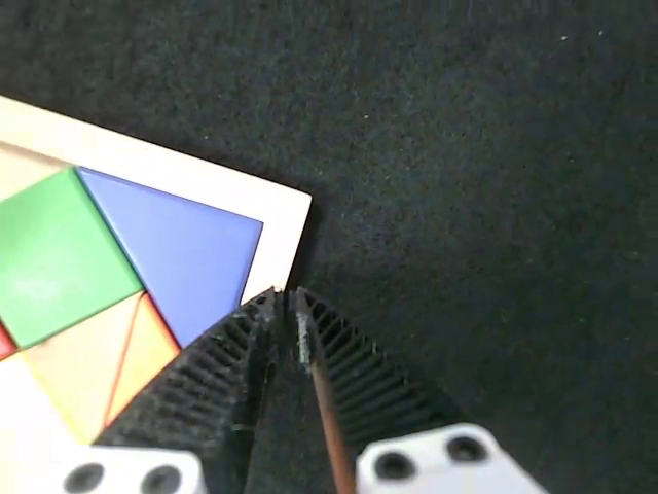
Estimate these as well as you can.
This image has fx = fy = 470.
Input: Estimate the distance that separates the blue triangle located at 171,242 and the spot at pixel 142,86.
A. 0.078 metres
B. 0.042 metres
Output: B.
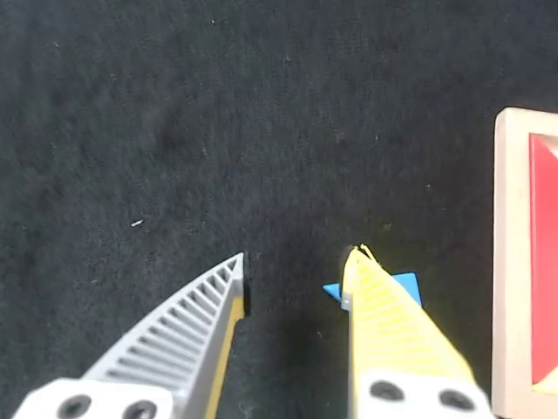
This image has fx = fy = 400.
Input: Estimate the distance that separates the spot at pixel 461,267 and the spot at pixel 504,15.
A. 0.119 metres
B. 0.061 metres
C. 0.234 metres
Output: A.
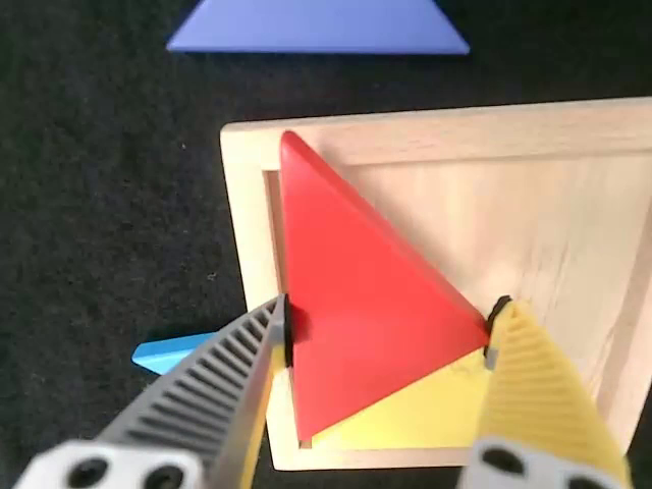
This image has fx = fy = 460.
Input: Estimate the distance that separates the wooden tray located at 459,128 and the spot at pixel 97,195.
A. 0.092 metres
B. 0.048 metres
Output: A.
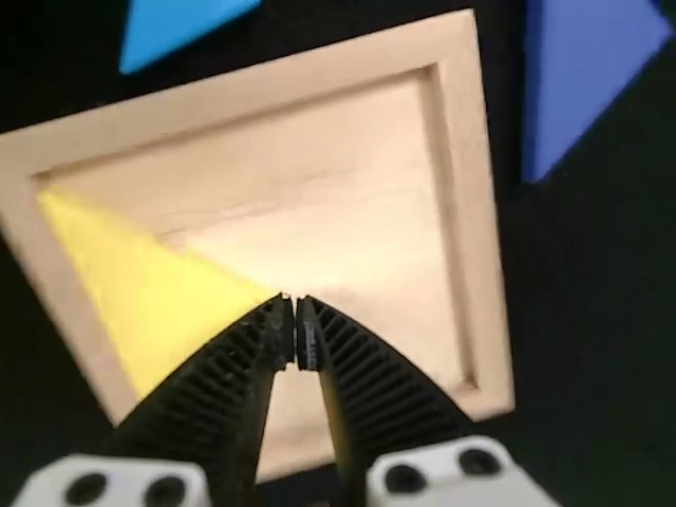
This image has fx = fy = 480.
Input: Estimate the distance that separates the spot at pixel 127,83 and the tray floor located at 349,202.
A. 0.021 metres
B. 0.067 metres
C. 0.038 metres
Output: B.
